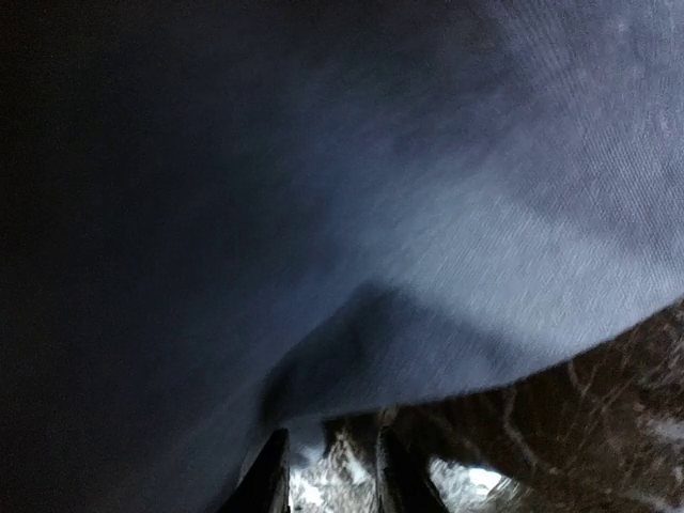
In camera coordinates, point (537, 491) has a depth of 6.1 cm.
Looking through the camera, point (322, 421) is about 11.7 cm away.
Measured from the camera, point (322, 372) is 9.9 cm away.
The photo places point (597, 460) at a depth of 5.3 cm.
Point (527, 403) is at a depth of 6.9 cm.
